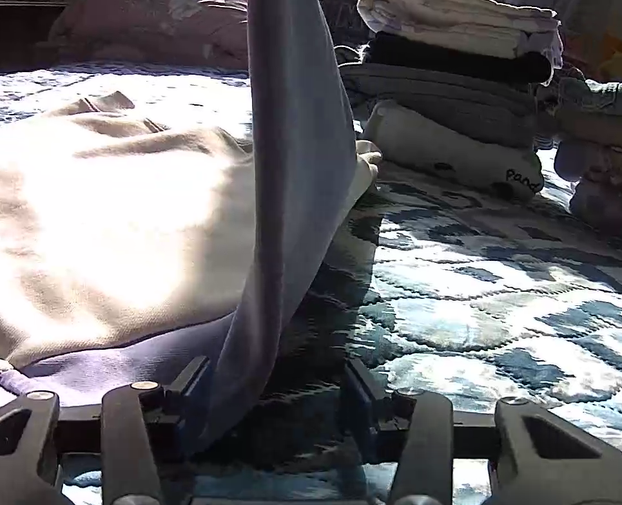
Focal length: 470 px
the spot at pixel (108, 270) depth	19.6 centimeters
the spot at pixel (340, 422) depth	15.1 centimeters
the blue patterned bedspread located at (509, 310) depth	23.1 centimeters
the spot at pixel (436, 428) depth	8.3 centimeters
the spot at pixel (136, 5) depth	118.3 centimeters
